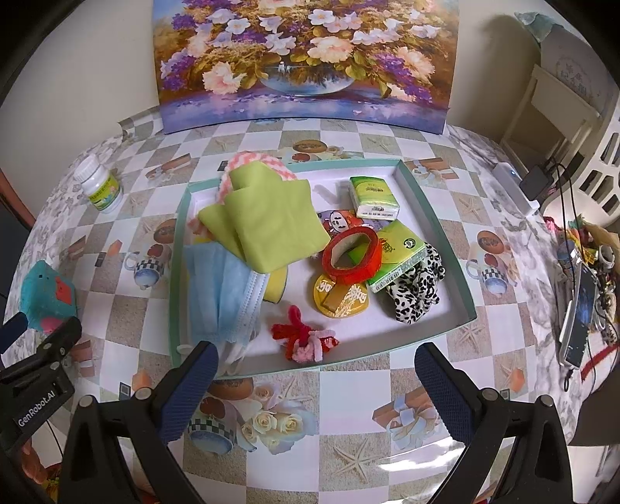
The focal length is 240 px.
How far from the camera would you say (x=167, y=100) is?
0.32 m

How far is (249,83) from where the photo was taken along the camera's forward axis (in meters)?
0.33

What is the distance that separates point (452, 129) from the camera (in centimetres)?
40.8

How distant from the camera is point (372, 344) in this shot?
21.4 cm

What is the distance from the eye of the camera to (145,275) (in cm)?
24.2

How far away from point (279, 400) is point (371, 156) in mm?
350

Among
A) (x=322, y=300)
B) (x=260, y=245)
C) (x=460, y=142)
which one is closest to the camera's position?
(x=260, y=245)

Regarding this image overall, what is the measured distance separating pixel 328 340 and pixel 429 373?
115mm

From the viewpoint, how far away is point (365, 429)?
18.1 centimetres

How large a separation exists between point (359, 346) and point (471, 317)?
0.399 feet

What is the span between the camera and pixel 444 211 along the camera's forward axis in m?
0.29

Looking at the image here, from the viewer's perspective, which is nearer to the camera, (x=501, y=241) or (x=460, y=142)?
(x=501, y=241)

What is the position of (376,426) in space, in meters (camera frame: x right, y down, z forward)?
(0.058, 0.141, 0.182)

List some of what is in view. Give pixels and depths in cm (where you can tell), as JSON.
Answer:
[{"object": "red pipe-cleaner bow", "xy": [300, 337], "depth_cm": 19.7}, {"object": "green cloth", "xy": [267, 221], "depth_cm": 16.8}, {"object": "blue face mask", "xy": [217, 291], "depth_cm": 17.9}, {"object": "red ring", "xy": [351, 254]}, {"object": "yellow sponge", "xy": [276, 288], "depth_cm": 21.5}, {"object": "leopard-print scrunchie", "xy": [417, 291], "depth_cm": 20.5}]

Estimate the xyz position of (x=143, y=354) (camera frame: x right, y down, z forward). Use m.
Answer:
(-0.188, 0.089, 0.201)

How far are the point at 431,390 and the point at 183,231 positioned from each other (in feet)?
0.91

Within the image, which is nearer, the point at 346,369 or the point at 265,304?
the point at 346,369

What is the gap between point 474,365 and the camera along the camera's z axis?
0.20m
